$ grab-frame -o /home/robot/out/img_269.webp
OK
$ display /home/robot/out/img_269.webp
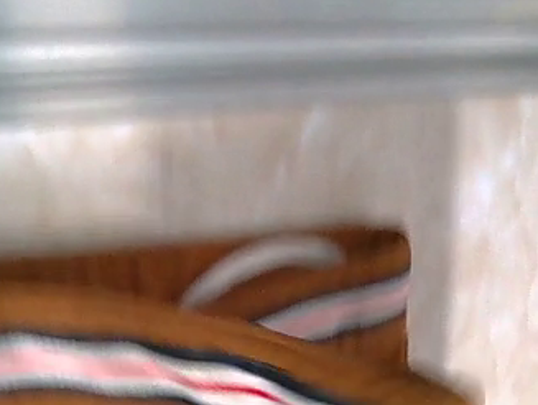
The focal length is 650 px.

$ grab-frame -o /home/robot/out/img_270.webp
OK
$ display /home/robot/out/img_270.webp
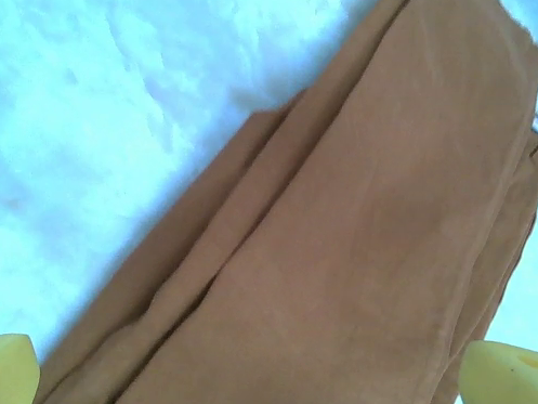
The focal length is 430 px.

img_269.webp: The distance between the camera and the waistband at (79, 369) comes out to 175 mm.
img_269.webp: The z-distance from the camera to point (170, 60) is 212 mm.
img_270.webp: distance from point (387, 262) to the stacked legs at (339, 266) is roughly 45 mm
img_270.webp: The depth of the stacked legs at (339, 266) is 301 mm.
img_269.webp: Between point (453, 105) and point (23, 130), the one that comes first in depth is point (23, 130).
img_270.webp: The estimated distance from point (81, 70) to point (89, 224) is 94 mm.
